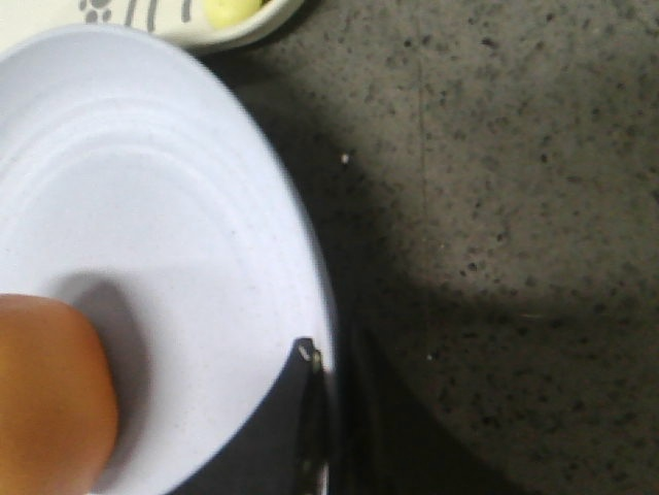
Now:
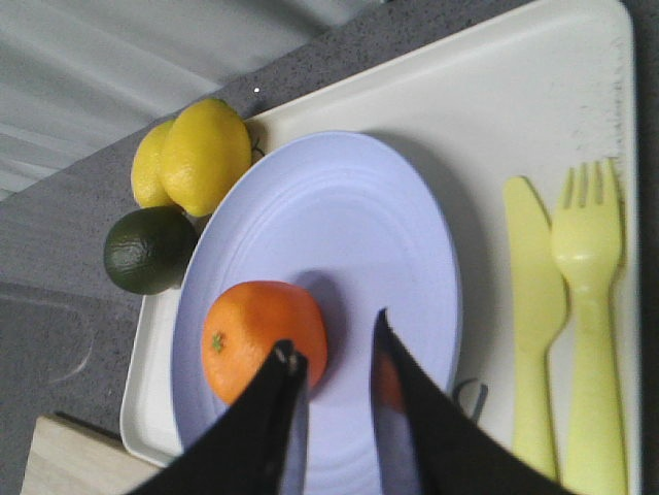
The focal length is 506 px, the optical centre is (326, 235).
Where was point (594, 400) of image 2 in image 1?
out of view
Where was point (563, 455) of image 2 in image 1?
out of view
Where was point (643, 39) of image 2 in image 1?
out of view
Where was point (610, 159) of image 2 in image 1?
out of view
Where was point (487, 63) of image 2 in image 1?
out of view
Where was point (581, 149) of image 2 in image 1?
out of view
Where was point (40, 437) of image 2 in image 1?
out of view
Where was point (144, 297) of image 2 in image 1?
out of view
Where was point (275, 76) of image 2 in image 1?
out of view
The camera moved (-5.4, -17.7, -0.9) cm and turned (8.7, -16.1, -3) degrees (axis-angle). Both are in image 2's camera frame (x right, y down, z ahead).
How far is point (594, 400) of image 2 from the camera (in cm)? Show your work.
In image 1: out of view, so can't triangulate
Estimated depth ≈ 18.7 cm
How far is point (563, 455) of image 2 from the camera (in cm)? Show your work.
In image 1: out of view, so can't triangulate
Estimated depth ≈ 19.1 cm
